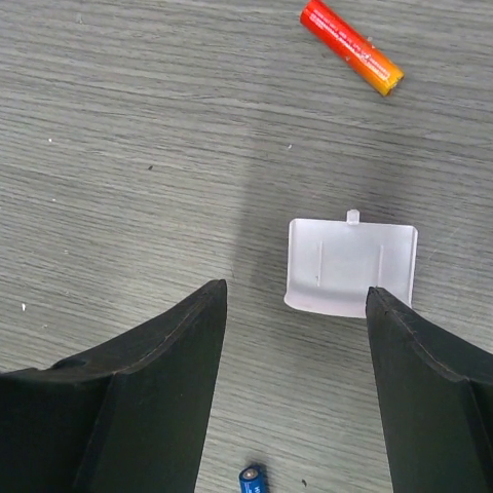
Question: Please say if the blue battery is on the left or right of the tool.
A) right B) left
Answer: B)

